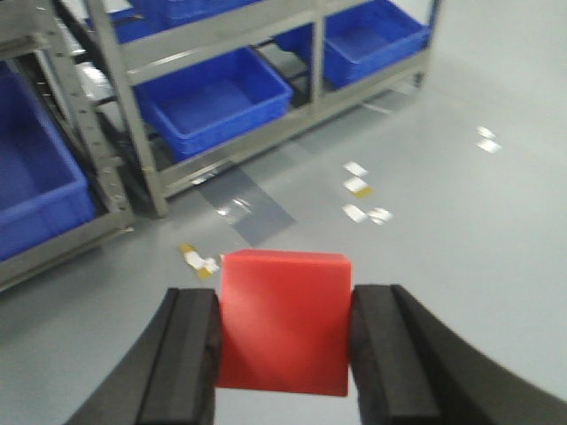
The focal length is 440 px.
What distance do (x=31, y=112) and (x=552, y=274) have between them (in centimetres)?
168.4

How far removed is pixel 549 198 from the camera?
1390mm

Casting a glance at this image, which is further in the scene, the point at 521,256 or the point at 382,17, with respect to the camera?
the point at 382,17

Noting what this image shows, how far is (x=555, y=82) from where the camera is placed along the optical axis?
2054mm

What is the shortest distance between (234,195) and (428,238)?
712 mm

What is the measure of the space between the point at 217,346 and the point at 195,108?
166.7cm

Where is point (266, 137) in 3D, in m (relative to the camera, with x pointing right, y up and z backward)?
(-0.055, 0.225, -1.612)

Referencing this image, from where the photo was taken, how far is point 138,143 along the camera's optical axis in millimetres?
1347

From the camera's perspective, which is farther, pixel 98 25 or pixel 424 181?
pixel 424 181

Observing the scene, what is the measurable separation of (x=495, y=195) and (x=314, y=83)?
803 mm

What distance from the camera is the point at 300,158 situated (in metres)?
1.68

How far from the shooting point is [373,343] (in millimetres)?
92

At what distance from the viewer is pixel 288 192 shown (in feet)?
5.09

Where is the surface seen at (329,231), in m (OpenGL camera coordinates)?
(0.146, -0.099, -1.341)

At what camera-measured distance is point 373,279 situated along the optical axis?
112.5cm

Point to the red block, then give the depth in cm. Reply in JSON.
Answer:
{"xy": [282, 340], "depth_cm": 11.2}

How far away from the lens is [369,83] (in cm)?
178.1

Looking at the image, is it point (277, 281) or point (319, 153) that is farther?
point (319, 153)
